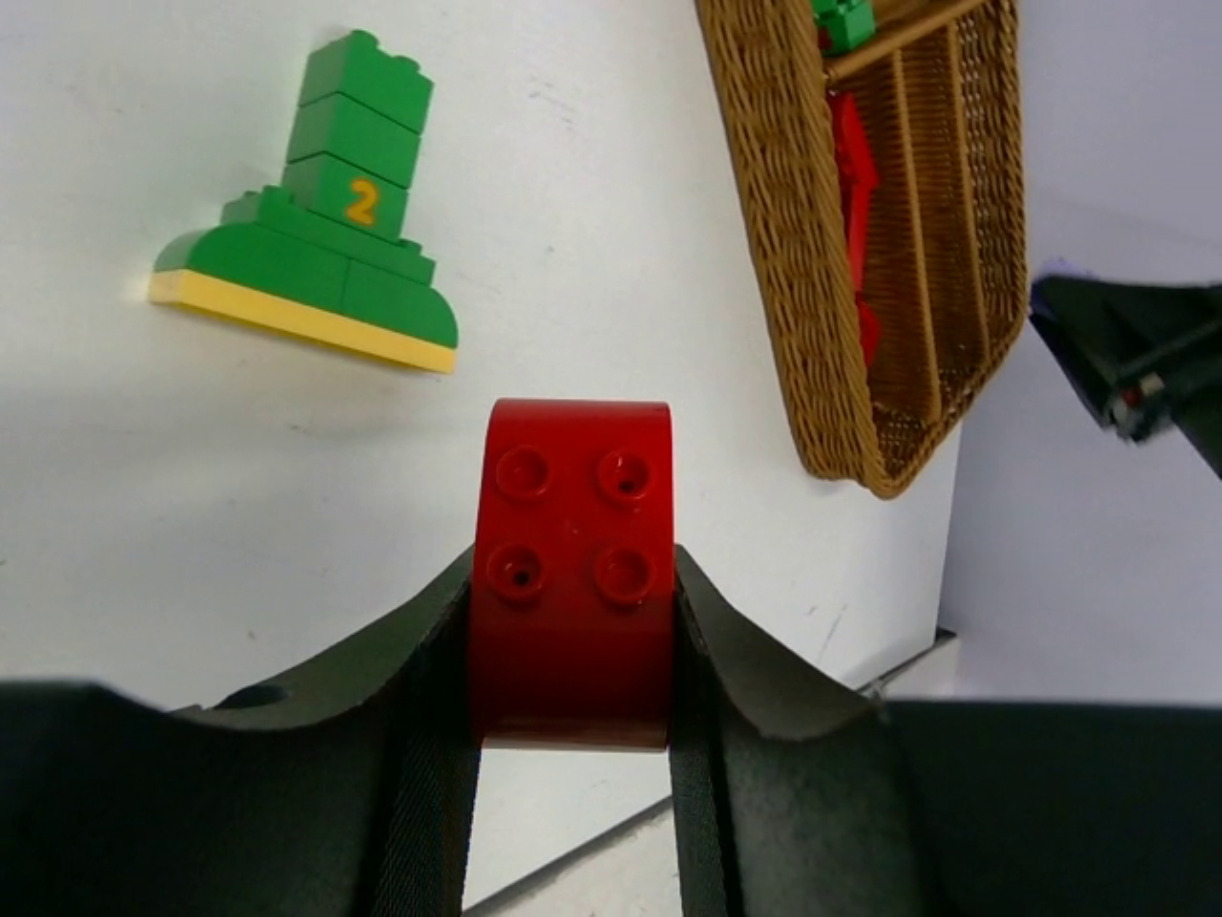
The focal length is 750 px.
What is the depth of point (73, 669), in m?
0.230
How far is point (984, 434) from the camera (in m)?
0.759
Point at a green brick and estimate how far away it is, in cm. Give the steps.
Position in the image: (388, 85)
Endpoints: (307, 62), (430, 92)
Apparent size = √((430 - 307)² + (92 - 62)²) = 127 px
Physical size ≈ 4.1 cm
Depth = focal length × physical size / apparent size = 750 × 4.1 / 127 = 24.2 cm
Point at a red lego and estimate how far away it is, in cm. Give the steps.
Position in the image: (569, 640)
Endpoints: (566, 744), (578, 402)
Apparent size = √((578 - 566)² + (744 - 402)²) = 342 px
Physical size ≈ 5.4 cm
Depth = focal length × physical size / apparent size = 750 × 5.4 / 342 = 11.8 cm
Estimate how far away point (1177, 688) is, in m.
0.667
